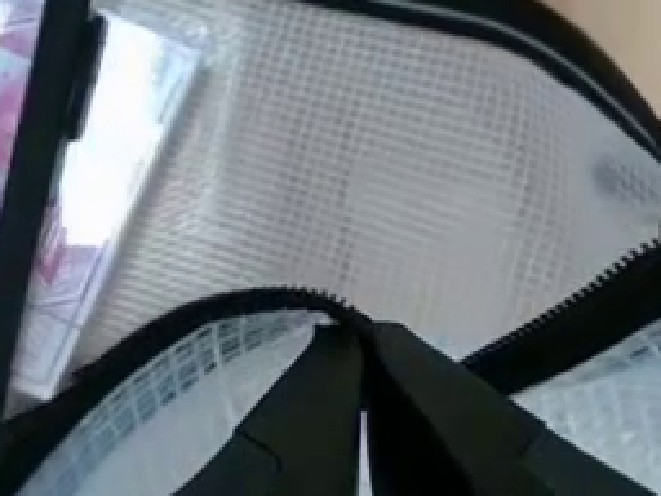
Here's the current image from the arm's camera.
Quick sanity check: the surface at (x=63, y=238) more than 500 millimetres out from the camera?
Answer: No.
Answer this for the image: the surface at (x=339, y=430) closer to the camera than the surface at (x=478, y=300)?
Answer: Yes.
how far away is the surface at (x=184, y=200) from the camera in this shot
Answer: 217 millimetres.
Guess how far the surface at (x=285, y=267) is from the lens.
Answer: 221 millimetres.
